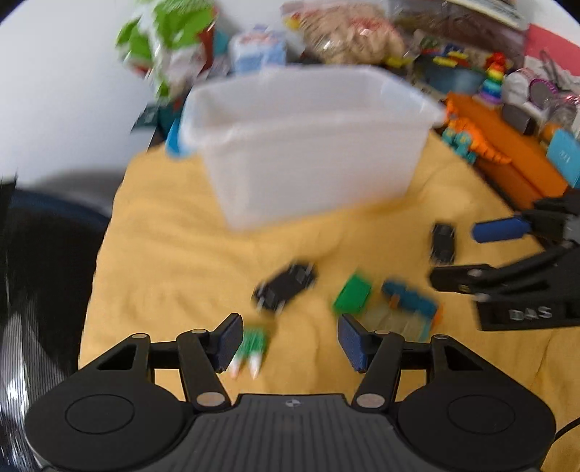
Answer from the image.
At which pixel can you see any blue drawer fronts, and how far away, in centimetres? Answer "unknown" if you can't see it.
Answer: unknown
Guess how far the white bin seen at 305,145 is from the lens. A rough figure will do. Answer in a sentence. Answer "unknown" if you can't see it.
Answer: The camera is separated from the white bin seen at 305,145 by 22 centimetres.
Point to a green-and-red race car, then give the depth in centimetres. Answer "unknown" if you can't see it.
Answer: unknown
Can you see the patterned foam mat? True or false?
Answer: false
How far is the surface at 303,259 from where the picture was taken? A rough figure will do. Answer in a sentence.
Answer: From the look of it, the surface at 303,259 is 27 centimetres from the camera.
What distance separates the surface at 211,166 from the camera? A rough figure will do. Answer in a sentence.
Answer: The camera is separated from the surface at 211,166 by 22 centimetres.
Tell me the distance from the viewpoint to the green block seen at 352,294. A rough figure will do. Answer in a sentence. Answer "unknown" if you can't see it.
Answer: The distance between the camera and the green block seen at 352,294 comes out to 22 centimetres.
